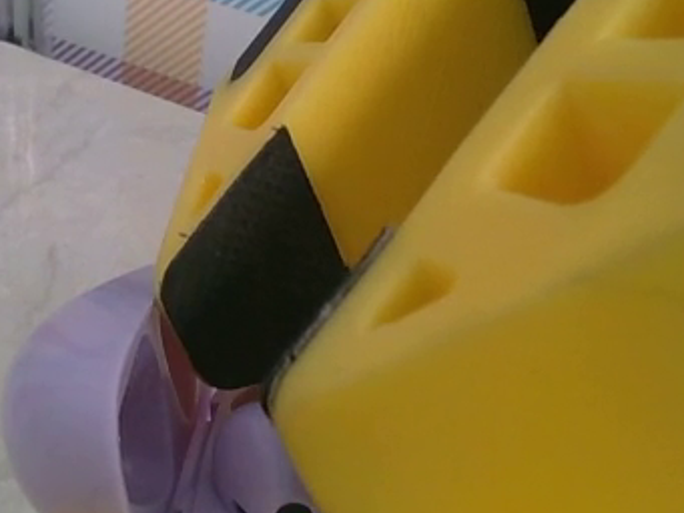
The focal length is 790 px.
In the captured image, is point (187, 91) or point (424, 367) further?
point (187, 91)

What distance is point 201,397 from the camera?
0.09 m

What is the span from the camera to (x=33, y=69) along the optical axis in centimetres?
70.4

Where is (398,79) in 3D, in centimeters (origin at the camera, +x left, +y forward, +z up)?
(-0.6, 8.9, 2.0)

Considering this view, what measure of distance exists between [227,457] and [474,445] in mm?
30

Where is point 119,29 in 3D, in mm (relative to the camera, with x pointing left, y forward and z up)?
(226, 780, 231)

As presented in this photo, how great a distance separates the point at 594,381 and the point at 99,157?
603 millimetres

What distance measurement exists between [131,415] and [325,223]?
0.03 metres

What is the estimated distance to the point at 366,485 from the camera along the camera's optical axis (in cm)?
5.3

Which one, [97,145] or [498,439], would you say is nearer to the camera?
[498,439]

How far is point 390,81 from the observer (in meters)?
0.09

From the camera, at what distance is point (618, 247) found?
1.61 inches

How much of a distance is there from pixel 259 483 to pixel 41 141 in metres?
0.60

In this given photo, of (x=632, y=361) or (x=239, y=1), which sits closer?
(x=632, y=361)

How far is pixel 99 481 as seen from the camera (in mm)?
62

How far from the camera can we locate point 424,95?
0.298 ft

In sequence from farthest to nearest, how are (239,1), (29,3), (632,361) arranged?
(29,3), (239,1), (632,361)

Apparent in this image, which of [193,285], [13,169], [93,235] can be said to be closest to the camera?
[193,285]

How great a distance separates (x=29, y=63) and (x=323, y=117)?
714mm

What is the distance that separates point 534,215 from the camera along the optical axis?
4.7cm

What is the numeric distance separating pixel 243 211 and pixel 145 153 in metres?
0.57

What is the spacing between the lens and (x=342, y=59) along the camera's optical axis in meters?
0.08

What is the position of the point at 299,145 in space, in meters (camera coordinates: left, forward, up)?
(0.004, 0.082, 0.012)
